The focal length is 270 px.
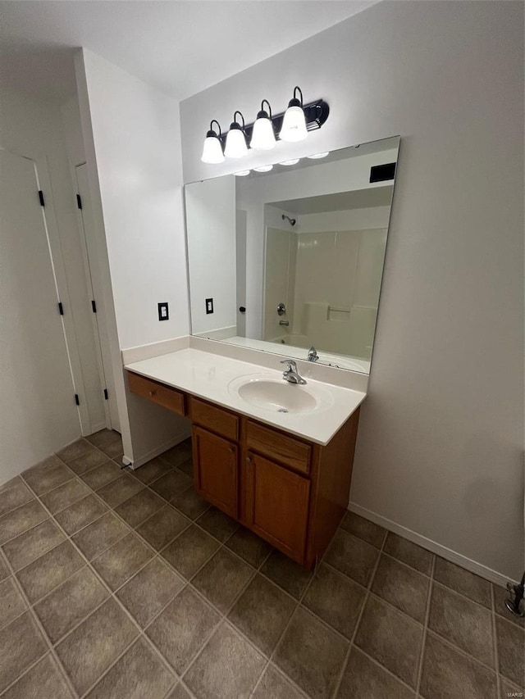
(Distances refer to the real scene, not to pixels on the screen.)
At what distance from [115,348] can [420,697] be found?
2.09 meters

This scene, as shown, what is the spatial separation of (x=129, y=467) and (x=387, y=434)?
5.85 feet

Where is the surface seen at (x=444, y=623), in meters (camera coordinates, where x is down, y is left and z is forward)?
(1.16, -0.77, 1.14)

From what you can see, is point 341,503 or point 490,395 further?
point 341,503

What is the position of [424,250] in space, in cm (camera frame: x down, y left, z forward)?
(-43, -71, 118)

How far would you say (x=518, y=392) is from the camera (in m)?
1.09

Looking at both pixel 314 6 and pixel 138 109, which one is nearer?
pixel 314 6

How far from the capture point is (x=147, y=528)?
5.02ft

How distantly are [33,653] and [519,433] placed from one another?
6.88 feet

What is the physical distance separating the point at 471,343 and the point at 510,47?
40.4 inches

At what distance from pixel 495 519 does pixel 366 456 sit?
1.93 feet

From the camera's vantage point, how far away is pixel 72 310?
2.05 meters

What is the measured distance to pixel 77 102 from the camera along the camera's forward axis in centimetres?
170

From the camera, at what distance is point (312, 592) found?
1249mm

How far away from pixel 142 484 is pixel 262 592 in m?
1.03

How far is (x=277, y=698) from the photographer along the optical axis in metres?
0.93

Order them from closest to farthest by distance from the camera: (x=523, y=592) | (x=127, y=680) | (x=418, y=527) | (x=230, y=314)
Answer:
1. (x=127, y=680)
2. (x=523, y=592)
3. (x=418, y=527)
4. (x=230, y=314)

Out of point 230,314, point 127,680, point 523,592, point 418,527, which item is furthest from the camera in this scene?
point 230,314

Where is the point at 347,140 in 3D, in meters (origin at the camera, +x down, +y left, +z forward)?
(-0.97, -0.39, 1.26)

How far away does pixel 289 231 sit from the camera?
155 centimetres

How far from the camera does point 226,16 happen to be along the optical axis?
1144 millimetres

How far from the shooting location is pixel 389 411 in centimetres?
141

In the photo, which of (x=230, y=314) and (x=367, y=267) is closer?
(x=367, y=267)
